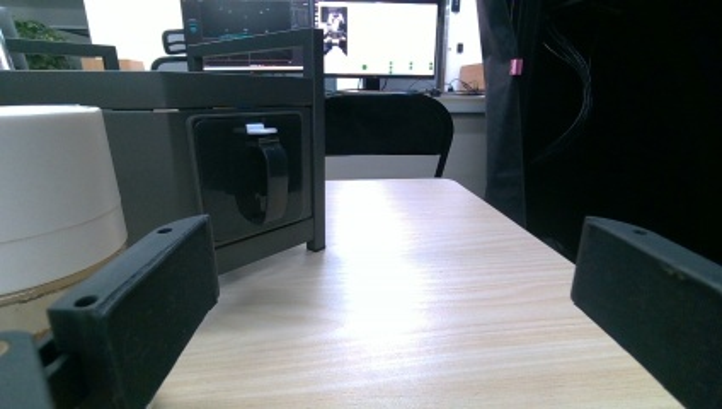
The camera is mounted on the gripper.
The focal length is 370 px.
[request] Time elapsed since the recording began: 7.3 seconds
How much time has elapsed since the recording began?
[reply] 7.3 seconds
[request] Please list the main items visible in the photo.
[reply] Table, chair, screens, dark cabinet, white cylindrical object, gripper jaws
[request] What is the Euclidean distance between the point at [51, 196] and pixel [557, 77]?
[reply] 1.493 meters
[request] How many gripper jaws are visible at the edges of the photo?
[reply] Two gripper jaws
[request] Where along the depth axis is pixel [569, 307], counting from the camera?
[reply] 0.189 meters
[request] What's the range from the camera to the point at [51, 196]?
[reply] 0.086 meters
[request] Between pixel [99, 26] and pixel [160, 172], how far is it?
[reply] 4.418 meters
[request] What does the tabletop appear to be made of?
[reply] The tabletop appears to be made of light wood or a wood-effect laminate.
